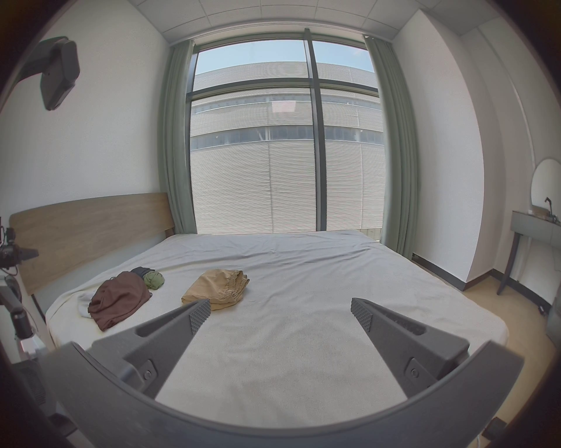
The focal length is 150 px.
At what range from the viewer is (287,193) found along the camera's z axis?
1.578 m

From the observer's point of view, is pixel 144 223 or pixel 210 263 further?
pixel 144 223

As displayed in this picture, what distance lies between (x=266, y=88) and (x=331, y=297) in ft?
6.642

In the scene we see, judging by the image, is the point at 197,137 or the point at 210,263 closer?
the point at 210,263

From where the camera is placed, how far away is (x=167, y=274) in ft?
2.267

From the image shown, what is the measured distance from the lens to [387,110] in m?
1.163

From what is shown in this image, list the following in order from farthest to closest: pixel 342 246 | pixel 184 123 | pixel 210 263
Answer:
1. pixel 184 123
2. pixel 342 246
3. pixel 210 263

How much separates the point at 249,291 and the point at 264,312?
14.6 centimetres

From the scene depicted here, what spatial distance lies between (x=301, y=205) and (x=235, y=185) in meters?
0.737

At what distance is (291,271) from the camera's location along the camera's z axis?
74.8 centimetres

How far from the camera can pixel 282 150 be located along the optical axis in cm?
150.3

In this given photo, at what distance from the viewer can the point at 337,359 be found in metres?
0.283

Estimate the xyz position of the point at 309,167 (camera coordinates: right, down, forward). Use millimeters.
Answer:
(310, -606, 1540)

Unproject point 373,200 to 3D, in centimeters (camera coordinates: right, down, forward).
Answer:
(102.1, -26.1, 148.3)

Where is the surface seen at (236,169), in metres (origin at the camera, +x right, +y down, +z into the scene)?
(-0.460, -0.583, 1.524)

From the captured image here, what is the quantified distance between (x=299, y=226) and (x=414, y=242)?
134.4 centimetres

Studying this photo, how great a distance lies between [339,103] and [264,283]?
1.864m

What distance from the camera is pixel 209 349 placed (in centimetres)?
32.1

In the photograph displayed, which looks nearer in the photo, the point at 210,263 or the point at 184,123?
the point at 210,263

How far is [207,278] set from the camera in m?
0.599

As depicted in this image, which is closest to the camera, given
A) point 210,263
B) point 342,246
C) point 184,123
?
point 210,263

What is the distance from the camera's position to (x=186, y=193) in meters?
1.410

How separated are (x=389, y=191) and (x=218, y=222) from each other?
6.092ft
